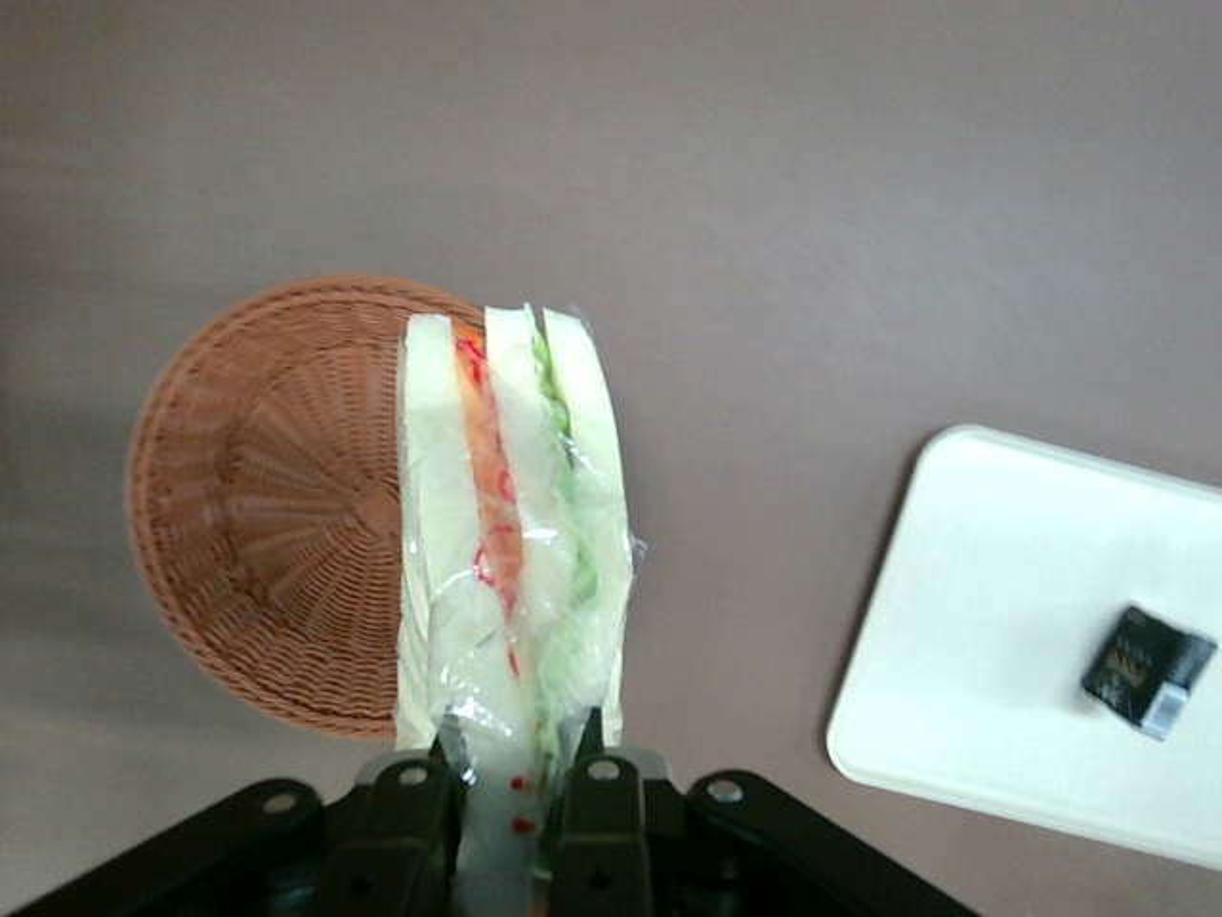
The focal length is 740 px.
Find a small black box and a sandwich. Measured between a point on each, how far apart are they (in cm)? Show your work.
Small black box: pixel (1148, 671), depth ≈ 48.2 cm
Sandwich: pixel (505, 516), depth ≈ 14.7 cm
Gap in the image plane ≈ 39.1 cm
Depth gap = 48.2 - 14.7 = 33.5 cm
Straight-line distance = √(gap in the image plane² + depth gap²) = √(39.1² + 33.5²) = 51.5 cm
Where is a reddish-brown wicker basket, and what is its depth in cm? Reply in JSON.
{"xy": [268, 507], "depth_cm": 49.6}
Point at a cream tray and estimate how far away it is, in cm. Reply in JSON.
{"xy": [993, 612], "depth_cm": 51.7}
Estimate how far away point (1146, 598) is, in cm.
51.6
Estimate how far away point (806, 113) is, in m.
0.463
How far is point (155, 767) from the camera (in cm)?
54.5
